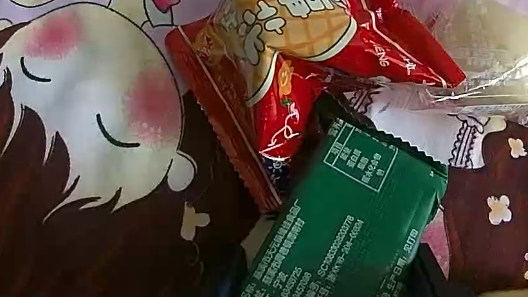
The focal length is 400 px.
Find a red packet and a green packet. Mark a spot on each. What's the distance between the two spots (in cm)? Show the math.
Red packet: at (314, 18), depth ≈ 9.7 cm
Green packet: at (321, 288), depth ≈ 10.0 cm
Difference across the image ≈ 7.0 cm
Depth difference = 10.0 − 9.7 = 0.3 cm
Total distance = √(difference across the image² + depth difference²) = √(7.0² + 0.3²) = 7.0 cm
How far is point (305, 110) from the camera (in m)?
0.12
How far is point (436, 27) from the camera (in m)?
0.13
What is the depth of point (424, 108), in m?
0.15
